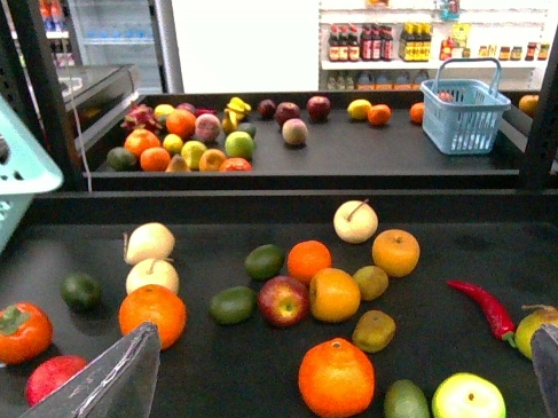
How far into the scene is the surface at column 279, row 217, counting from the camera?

987 millimeters

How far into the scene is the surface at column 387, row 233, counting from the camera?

828 millimeters

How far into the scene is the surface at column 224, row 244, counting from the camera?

924 millimeters

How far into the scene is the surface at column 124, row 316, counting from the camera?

653 millimeters

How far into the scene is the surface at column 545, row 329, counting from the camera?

91 millimeters

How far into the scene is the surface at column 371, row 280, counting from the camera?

753 millimeters

